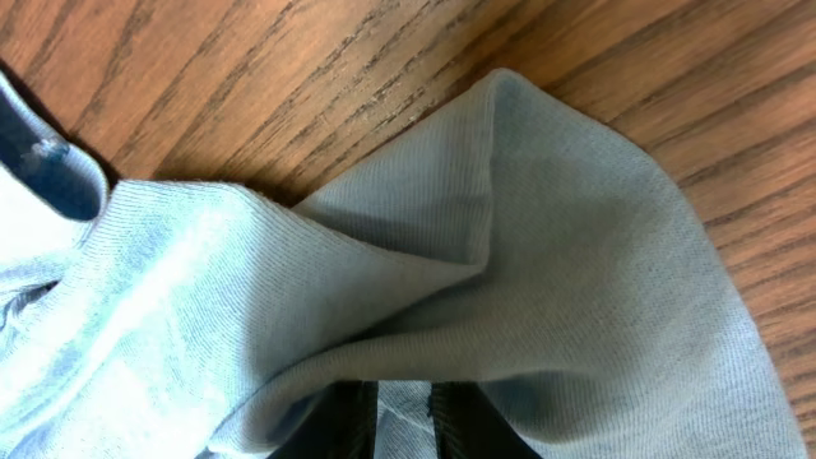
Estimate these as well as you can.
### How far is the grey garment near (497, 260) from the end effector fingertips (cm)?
3.8

